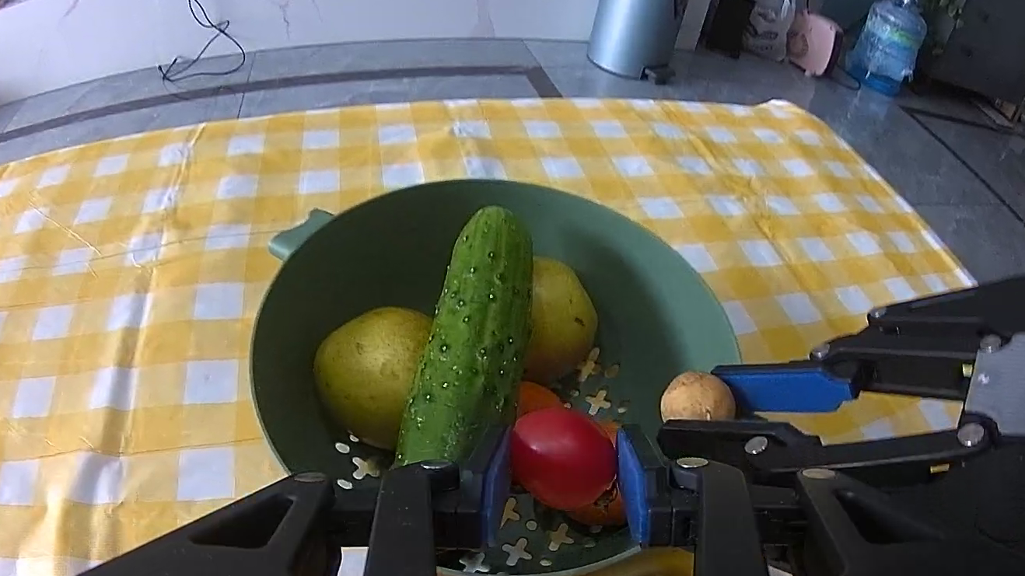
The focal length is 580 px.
Would a block dropped immediately to the image-left of the bumpy green cucumber crowd the space between the bumpy green cucumber and the small round brown fruit located at (694, 394)?
no
If some code reports x(the bumpy green cucumber) < x(the small round brown fruit located at (694, 394)) for this photo, which way across the image, left or right, does its x-axis run?
right
